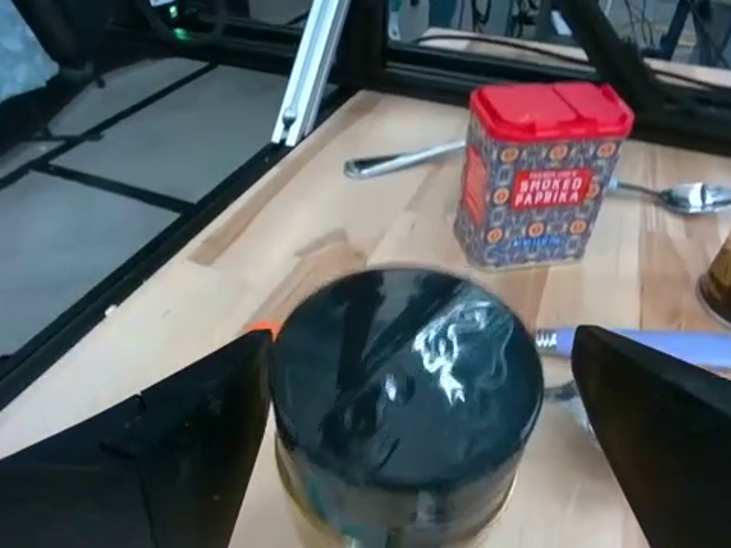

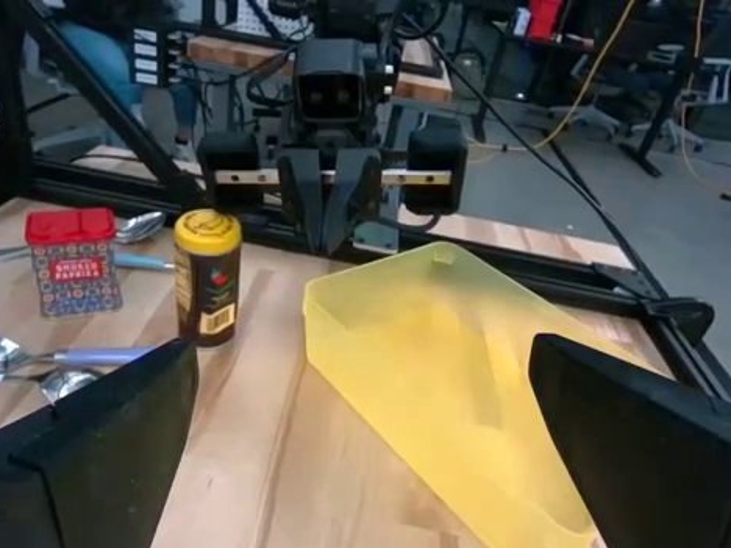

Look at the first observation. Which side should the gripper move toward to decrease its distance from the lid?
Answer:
right
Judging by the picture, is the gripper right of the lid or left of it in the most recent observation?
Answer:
right
